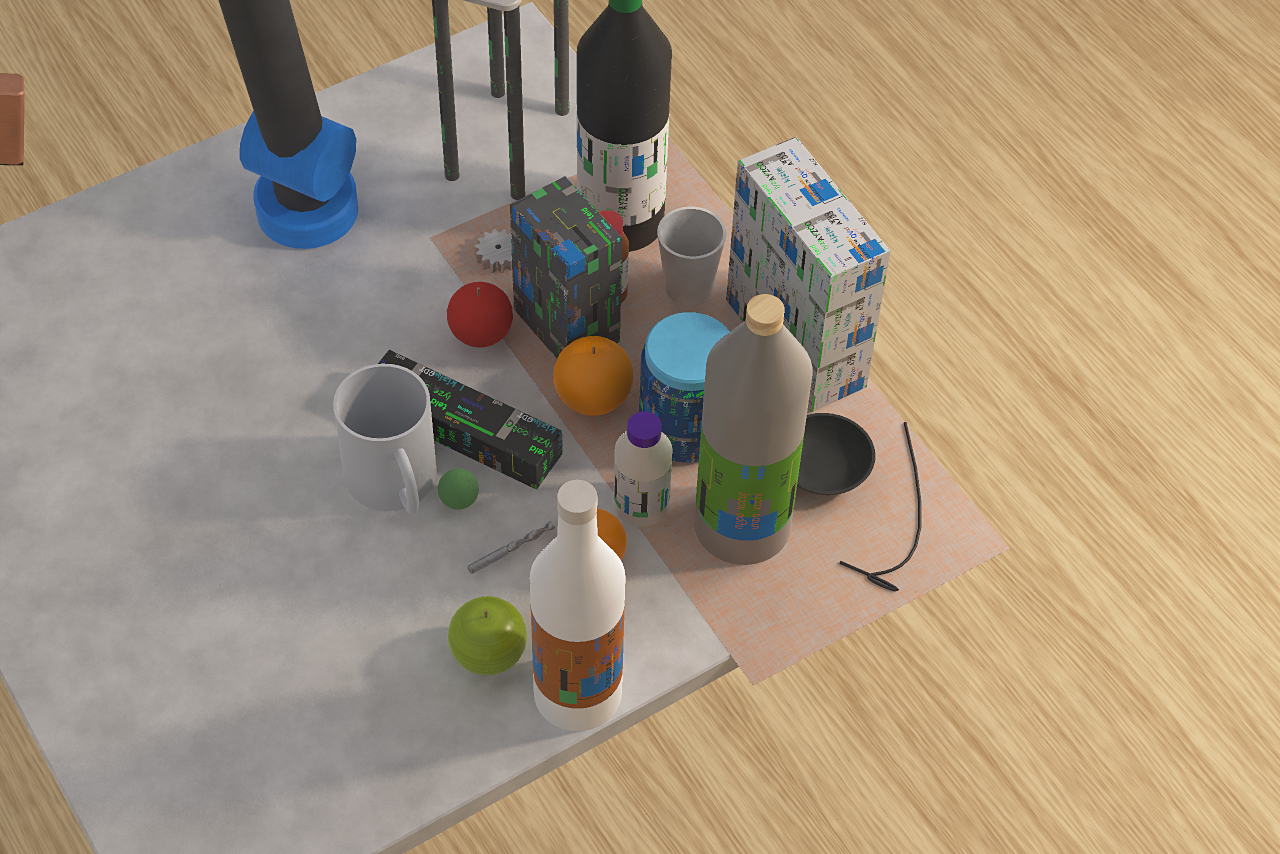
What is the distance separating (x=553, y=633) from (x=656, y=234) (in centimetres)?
57.5

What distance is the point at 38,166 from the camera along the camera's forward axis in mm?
3119

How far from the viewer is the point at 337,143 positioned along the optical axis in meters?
2.11

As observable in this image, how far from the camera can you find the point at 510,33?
6.694 ft

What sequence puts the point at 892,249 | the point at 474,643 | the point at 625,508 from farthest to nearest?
the point at 892,249
the point at 625,508
the point at 474,643

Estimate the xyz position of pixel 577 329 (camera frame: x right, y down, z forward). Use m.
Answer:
(-0.059, -0.091, 2.060)

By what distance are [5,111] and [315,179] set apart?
21.17 inches

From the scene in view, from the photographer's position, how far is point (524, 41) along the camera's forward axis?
236.1cm

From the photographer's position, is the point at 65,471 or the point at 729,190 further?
the point at 729,190

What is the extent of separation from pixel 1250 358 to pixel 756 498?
4.272 feet

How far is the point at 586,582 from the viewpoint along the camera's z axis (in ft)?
5.60

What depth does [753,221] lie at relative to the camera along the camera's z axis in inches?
79.43

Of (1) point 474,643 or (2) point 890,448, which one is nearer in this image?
(1) point 474,643

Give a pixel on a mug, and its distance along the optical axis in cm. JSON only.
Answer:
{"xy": [386, 414], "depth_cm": 202.1}

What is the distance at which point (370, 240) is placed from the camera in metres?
2.19

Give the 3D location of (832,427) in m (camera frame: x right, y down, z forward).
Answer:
(0.180, 0.000, 2.052)

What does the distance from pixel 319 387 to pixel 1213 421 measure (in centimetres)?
133.8

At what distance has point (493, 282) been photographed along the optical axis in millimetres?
2163
